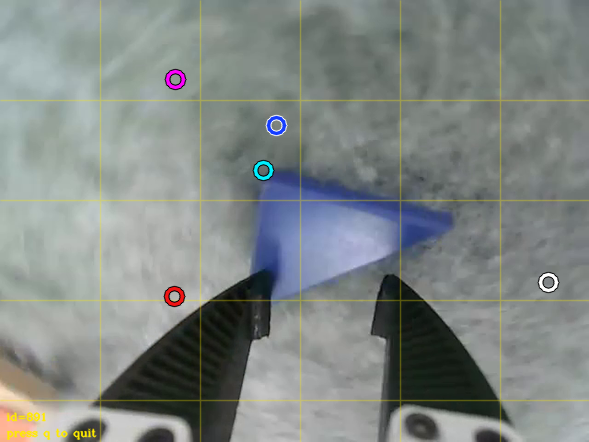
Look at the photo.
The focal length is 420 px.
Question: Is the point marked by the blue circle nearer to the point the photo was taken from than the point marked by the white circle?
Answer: yes

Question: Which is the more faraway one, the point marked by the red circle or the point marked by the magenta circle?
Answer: the point marked by the red circle

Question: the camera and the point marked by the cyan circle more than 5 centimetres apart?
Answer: yes

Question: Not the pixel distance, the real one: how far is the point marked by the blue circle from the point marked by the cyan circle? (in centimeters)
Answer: 1.3 centimetres

